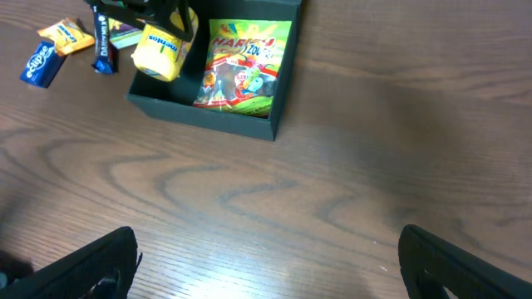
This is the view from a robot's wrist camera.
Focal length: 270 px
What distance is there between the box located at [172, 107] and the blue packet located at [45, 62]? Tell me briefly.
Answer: Around 27.8 centimetres.
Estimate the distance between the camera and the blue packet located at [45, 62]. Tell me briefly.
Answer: 44.8 centimetres.
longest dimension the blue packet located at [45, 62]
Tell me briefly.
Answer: Looks like 6.9 centimetres.
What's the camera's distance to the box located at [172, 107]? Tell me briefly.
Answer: About 35.5 centimetres from the camera.
